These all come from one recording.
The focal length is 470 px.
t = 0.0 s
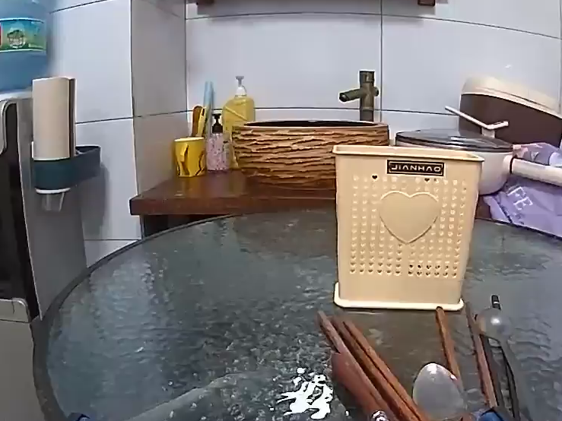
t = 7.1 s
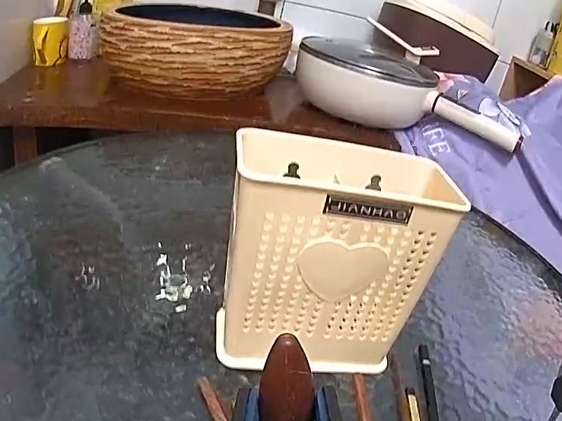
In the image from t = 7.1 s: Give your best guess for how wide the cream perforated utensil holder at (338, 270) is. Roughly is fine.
The estimated width of the cream perforated utensil holder at (338, 270) is 133 mm.
